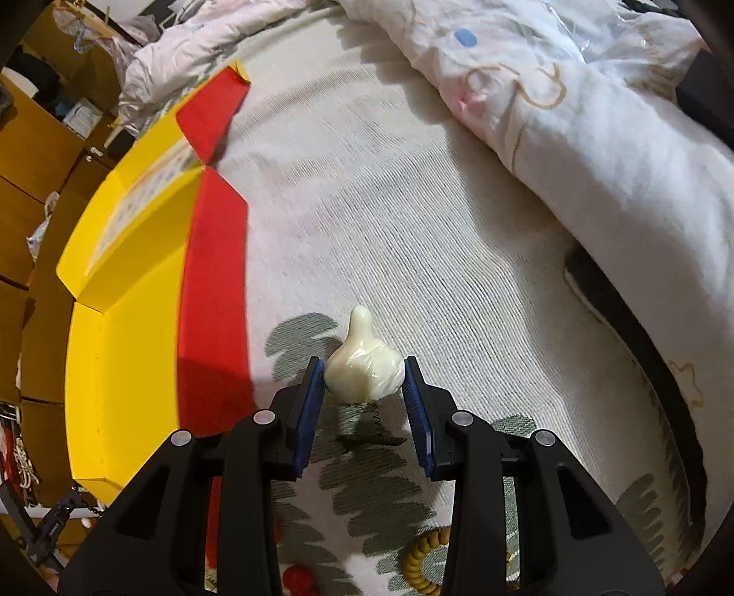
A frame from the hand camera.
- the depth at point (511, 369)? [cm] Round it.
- 13 cm.
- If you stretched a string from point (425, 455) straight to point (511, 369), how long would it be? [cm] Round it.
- They're about 8 cm apart.
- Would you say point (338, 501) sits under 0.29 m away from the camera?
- yes
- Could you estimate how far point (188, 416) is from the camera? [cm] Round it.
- It's roughly 10 cm from the lens.
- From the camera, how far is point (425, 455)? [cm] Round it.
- 7 cm, roughly.
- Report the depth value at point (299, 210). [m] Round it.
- 0.20 m from the camera.
